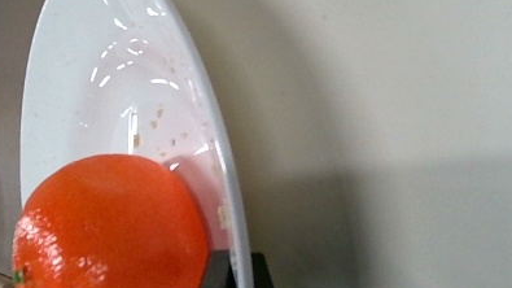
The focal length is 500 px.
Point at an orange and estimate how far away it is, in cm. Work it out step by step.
Pixel: (110, 234)
Edges: (14, 249), (207, 240)
Size in pixels = sqrt((207 - 14)^2 + (249 - 240)^2) = 193 px
Actual size ≈ 6.7 cm
Distance from the camera = focal length * actual size / size in pixels = 500 * 6.7 / 193 = 17.4 cm
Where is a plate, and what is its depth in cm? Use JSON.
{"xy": [116, 75], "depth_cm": 23.7}
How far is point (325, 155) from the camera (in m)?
0.15
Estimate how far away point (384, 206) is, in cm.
13.4
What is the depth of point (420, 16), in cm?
12.4
